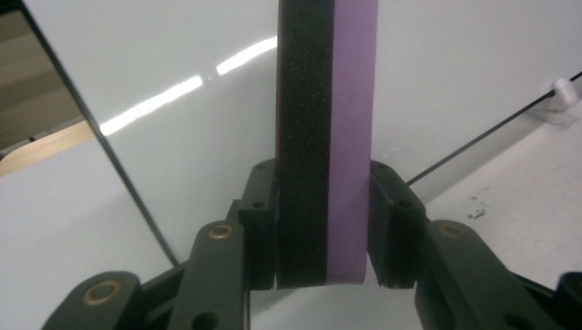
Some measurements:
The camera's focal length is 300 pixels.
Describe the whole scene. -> A black gripper reaches in from the bottom and grips an upright two-tone block, dark and purple. Behind it is a glossy pale panel with bright light reflections and dark edges. A strip of light wood is visible at the left, and a small white fitting sits near the right edge.
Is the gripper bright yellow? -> No, it's black.
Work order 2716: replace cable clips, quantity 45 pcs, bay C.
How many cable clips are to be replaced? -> The work order calls for 45 cable clips.
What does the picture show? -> A black robot gripper holds a block that is dark on one side and purple on the other, in front of a glossy white surface.
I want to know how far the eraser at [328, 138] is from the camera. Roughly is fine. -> 8 centimetres
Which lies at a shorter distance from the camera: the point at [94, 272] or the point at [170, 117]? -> the point at [170, 117]
